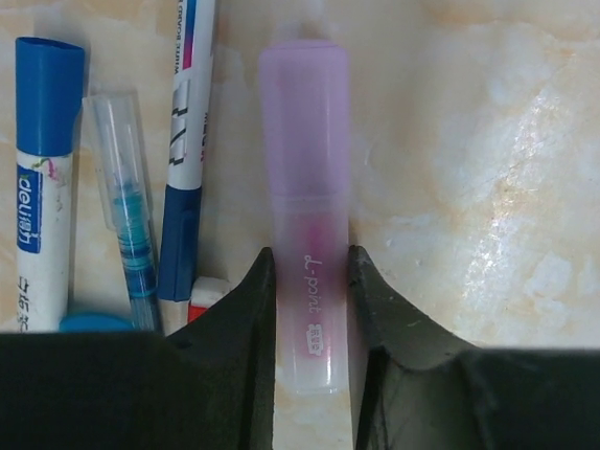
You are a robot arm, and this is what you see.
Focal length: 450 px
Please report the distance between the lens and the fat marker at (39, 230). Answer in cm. It's roughly 13.6 cm from the lens.
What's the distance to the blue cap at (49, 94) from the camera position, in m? Depth: 0.123 m.
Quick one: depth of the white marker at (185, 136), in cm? Looks like 12.9 cm.
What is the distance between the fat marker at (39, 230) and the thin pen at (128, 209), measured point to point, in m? roughly 0.027 m
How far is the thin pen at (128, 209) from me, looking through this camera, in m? Depth: 0.140 m.
